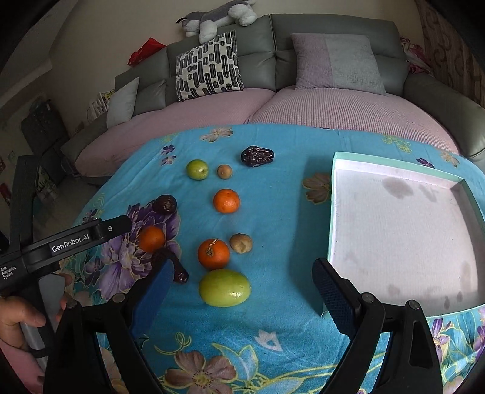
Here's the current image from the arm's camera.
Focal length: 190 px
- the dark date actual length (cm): 6
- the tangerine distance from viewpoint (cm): 19
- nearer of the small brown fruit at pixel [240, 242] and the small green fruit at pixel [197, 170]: small brown fruit
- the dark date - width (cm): 4
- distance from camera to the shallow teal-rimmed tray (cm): 20
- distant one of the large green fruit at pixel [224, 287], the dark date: dark date
